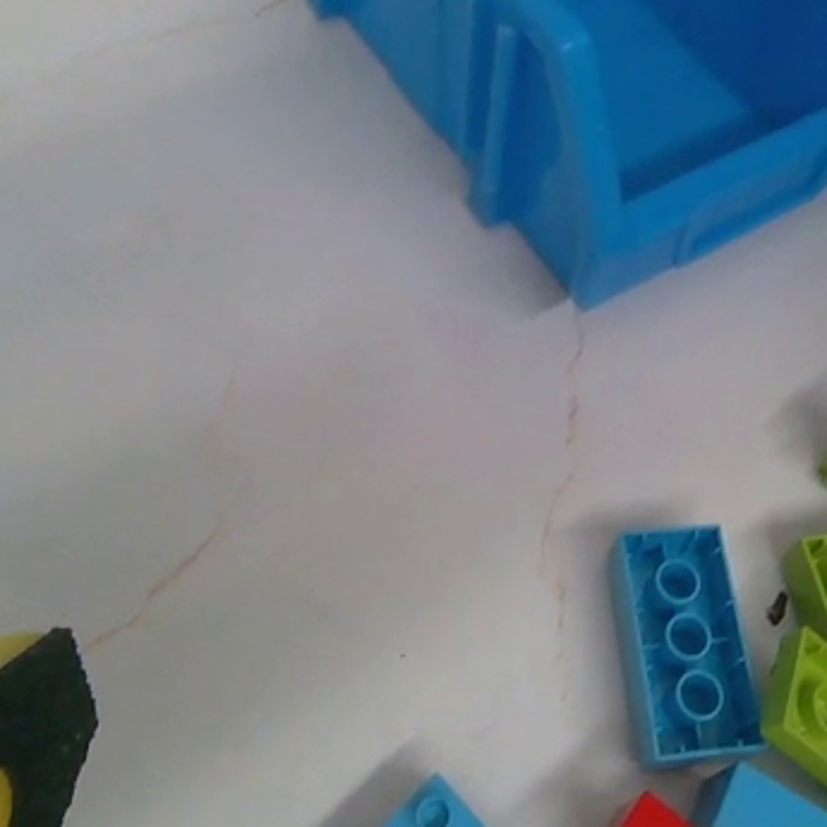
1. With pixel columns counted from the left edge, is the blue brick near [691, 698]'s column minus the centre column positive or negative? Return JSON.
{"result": "positive"}
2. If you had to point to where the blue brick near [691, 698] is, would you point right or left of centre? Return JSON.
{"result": "right"}
